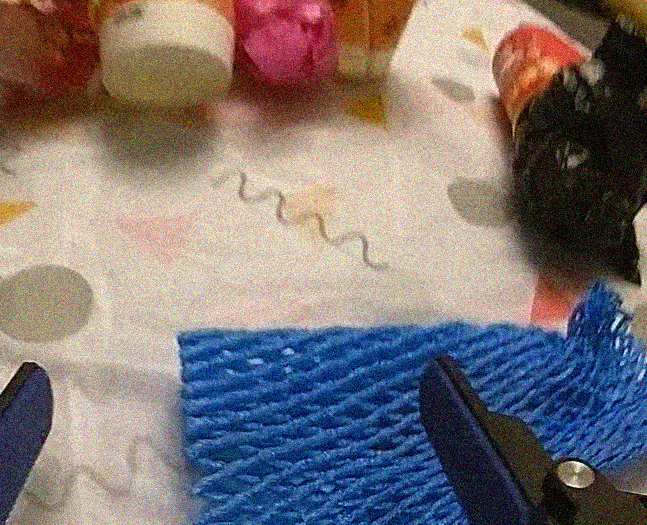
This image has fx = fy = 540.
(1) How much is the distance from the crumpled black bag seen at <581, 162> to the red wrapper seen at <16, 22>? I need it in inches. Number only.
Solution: 8.9
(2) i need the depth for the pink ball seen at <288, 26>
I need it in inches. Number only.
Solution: 8.4
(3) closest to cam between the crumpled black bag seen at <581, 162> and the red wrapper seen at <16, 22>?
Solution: red wrapper
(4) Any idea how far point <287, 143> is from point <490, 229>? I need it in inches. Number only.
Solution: 3.7
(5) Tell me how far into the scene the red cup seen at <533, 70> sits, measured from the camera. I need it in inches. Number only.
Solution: 9.5
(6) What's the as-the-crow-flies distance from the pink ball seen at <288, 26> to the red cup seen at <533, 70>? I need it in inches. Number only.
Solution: 4.9
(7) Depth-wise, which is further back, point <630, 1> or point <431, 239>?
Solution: point <630, 1>
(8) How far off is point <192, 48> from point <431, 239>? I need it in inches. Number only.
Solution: 4.6
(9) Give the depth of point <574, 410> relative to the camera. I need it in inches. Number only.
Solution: 6.1
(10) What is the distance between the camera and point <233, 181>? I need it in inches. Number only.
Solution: 8.0
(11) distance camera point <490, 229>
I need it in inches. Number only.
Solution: 8.6
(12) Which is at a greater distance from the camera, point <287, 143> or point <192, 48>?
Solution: point <287, 143>
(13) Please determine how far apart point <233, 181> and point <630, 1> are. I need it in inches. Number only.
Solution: 75.7
